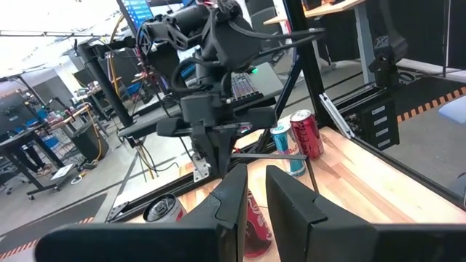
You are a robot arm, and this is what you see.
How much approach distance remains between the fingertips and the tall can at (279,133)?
Approximately 41.4 cm.
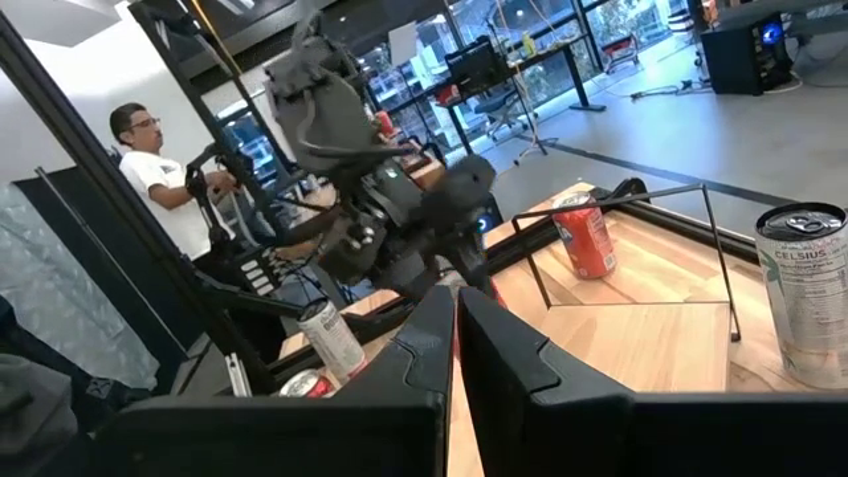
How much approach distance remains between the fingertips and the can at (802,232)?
Approximately 19.1 cm.
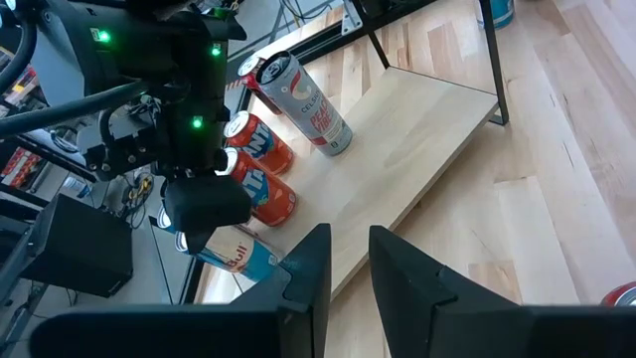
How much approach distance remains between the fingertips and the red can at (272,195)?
Approximately 30.1 cm.
